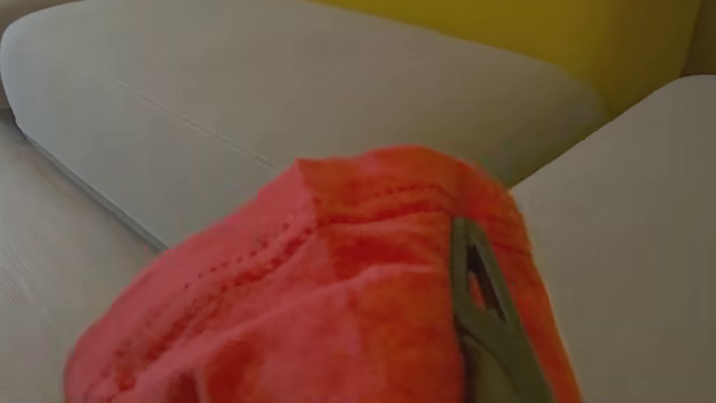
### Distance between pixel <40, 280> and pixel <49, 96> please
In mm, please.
Straight line: 321 millimetres.

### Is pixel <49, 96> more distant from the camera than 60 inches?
No

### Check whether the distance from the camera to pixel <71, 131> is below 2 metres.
Yes

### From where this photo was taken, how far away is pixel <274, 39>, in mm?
About 902 millimetres from the camera.

